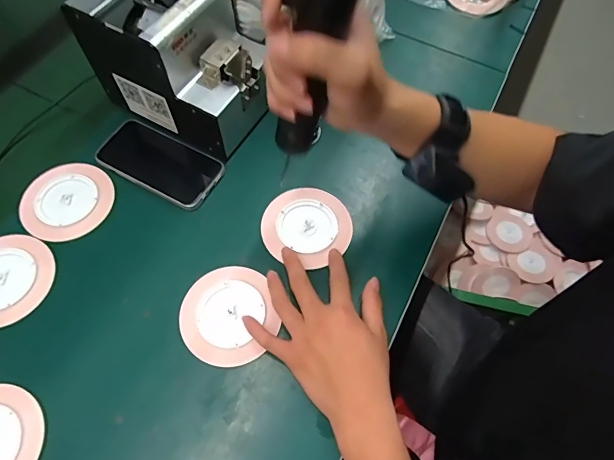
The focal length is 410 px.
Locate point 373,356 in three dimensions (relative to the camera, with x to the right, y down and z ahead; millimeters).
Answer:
(59, 112, 358)

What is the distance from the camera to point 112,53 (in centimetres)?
43.6

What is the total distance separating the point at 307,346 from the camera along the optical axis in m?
0.377

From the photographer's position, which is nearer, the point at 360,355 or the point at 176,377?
the point at 360,355

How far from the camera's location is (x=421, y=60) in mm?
590

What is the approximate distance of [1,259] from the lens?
432 millimetres

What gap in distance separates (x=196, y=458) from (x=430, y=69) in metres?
0.564

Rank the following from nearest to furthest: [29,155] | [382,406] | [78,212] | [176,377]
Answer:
[382,406] < [176,377] < [78,212] < [29,155]

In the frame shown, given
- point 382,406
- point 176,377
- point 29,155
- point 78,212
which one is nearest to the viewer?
point 382,406

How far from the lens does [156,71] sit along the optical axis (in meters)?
0.424

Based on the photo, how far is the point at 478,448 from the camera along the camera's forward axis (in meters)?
0.335

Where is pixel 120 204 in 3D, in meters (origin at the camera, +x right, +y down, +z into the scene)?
(-0.216, -0.030, 0.472)

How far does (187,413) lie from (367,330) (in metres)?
0.185

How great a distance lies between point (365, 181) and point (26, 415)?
0.420m

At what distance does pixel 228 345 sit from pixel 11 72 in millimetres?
607

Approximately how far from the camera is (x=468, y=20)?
635 millimetres

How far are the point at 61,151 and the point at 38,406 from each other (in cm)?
36.8

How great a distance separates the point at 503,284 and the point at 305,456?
672 millimetres

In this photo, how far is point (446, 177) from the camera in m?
0.331

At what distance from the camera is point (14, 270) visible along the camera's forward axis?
428 millimetres

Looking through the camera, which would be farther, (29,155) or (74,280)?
(29,155)

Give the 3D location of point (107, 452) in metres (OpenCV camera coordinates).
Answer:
(-0.179, 0.200, 0.365)

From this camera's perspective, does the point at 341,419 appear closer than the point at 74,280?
Yes
